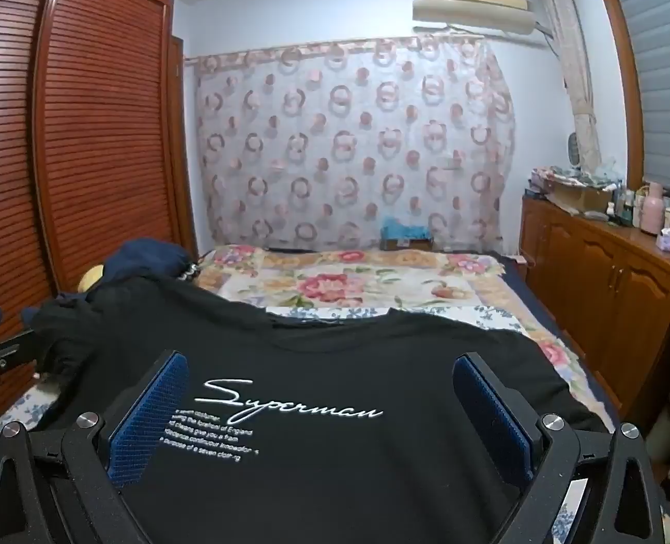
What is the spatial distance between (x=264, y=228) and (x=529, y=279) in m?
1.940

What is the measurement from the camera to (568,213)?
1.361 m

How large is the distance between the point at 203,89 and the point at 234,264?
152.5 cm

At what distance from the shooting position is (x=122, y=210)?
986 millimetres

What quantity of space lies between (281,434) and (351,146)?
2.015 metres

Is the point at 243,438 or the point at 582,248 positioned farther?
the point at 582,248

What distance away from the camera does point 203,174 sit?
2194 millimetres

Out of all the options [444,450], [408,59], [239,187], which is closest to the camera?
[444,450]

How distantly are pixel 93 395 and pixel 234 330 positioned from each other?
216mm

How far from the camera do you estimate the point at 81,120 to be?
2.325 ft

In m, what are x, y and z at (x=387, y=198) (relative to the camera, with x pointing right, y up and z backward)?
(0.358, 0.495, -2.098)

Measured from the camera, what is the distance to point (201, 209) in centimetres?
230.2

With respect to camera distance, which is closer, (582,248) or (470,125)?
(582,248)

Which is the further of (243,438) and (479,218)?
(479,218)

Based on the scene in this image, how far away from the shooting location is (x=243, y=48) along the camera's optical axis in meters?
1.827

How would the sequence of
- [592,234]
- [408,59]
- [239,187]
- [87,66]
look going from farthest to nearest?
[239,187] → [408,59] → [592,234] → [87,66]

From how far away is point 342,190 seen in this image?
2.121 m

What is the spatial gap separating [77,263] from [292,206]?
158.1cm

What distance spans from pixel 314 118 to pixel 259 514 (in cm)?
216.7

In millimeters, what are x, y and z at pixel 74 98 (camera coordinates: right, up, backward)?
(-839, 555, -648)

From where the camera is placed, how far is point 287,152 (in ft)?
6.798

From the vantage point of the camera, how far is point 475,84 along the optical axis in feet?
5.603

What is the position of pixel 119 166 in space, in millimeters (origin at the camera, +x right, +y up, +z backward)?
(-802, 389, -939)
